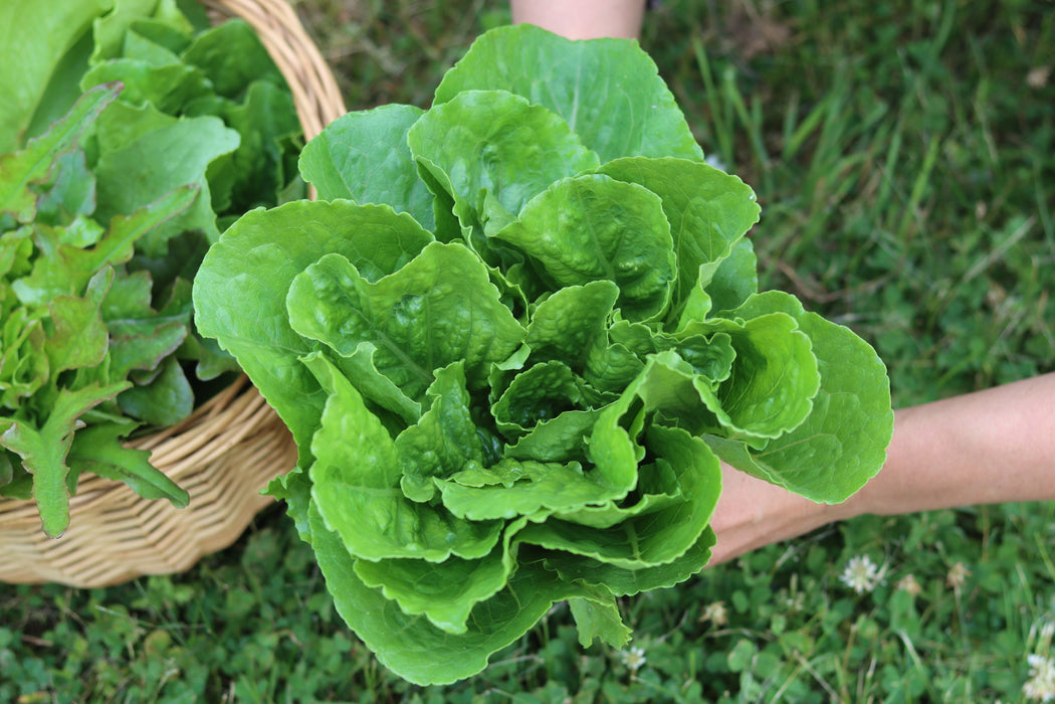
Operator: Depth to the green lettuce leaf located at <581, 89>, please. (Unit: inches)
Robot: Looks like 23.9 inches.
